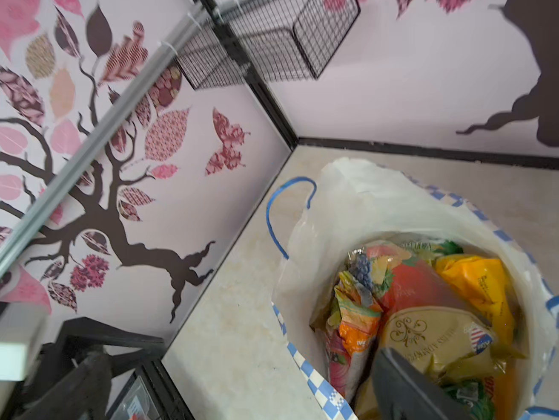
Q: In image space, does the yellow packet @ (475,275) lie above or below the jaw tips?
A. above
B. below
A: A
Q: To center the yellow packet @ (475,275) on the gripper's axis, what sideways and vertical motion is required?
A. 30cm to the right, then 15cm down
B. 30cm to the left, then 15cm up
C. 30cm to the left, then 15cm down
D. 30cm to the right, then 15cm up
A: A
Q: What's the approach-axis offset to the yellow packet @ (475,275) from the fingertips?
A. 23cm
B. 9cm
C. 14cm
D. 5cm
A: A
